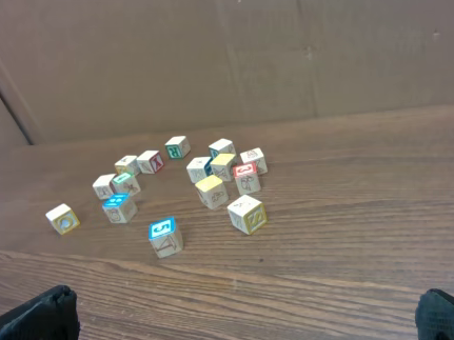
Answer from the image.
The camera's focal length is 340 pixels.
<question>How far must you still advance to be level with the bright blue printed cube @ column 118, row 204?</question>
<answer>about 13.5 in</answer>
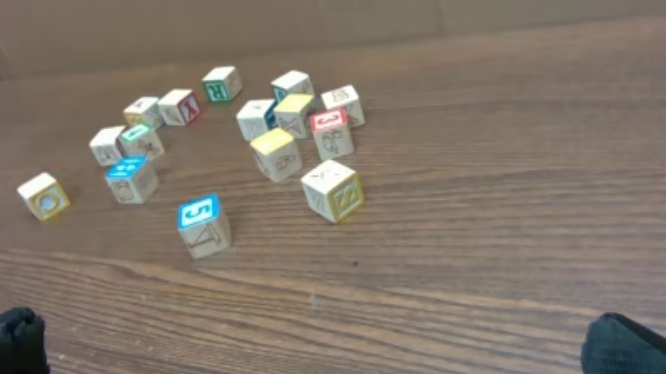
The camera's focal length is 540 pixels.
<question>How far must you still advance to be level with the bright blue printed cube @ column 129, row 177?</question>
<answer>about 13.6 in</answer>
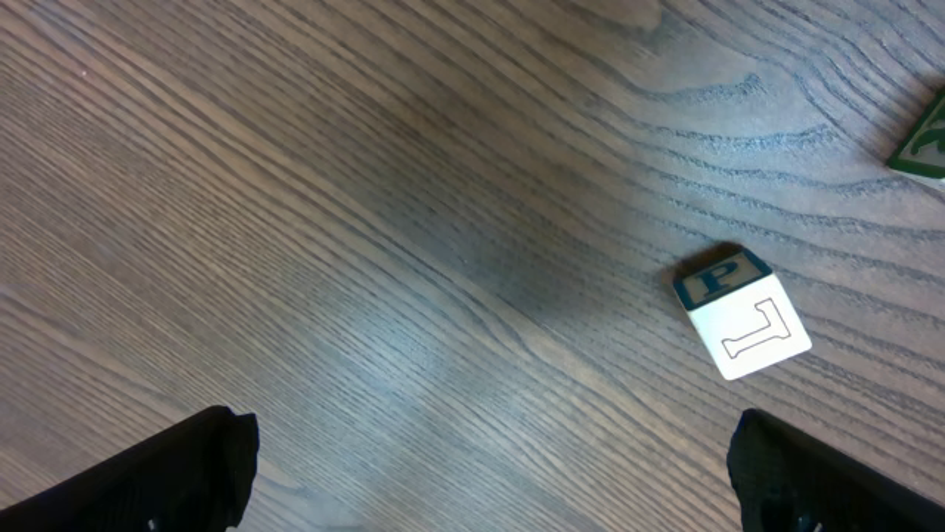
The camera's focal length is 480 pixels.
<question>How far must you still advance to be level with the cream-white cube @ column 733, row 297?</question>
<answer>about 2.6 in</answer>
